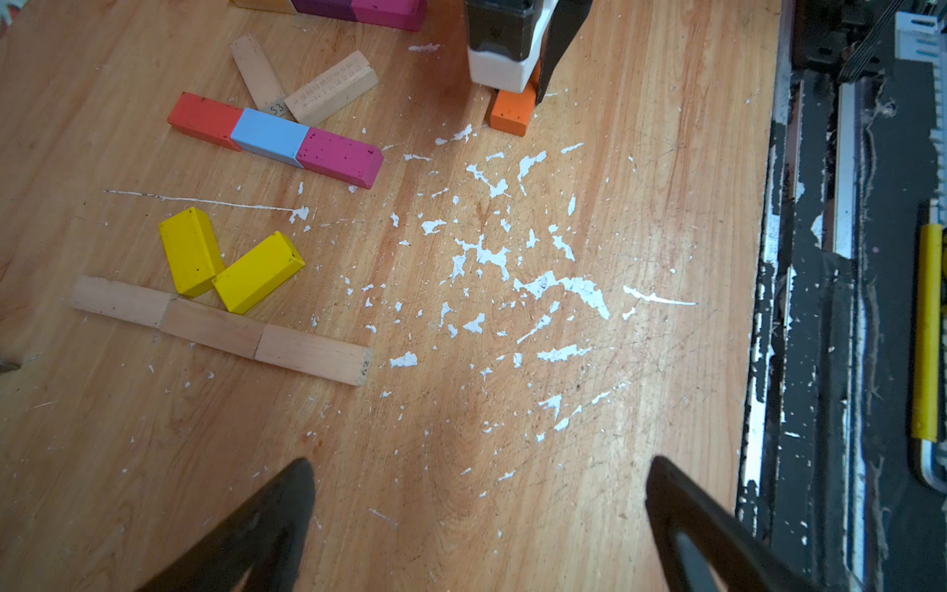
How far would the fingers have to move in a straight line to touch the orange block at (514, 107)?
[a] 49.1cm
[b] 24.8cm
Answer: [b] 24.8cm
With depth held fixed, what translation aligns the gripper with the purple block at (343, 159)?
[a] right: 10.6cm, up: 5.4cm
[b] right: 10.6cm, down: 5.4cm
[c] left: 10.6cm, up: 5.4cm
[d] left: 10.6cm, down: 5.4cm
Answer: [c] left: 10.6cm, up: 5.4cm
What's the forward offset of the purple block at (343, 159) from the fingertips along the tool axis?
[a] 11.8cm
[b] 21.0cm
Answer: [b] 21.0cm
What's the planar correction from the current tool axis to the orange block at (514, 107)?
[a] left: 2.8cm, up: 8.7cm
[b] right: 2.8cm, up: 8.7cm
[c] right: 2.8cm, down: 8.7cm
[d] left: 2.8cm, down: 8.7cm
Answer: [b] right: 2.8cm, up: 8.7cm
